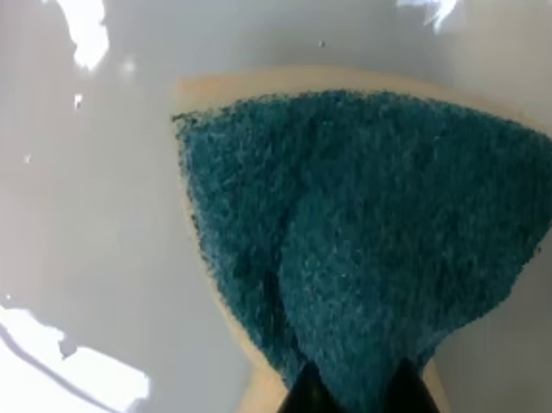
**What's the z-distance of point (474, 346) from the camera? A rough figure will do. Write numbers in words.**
five inches

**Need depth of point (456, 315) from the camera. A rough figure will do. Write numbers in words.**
four inches

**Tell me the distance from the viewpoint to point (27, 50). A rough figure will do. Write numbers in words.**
five inches

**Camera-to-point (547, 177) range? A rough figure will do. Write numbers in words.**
four inches

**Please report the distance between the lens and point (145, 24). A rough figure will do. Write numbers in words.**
five inches

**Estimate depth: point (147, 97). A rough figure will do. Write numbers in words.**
five inches

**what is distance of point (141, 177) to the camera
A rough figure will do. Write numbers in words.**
five inches

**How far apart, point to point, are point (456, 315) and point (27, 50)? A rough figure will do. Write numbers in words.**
four inches

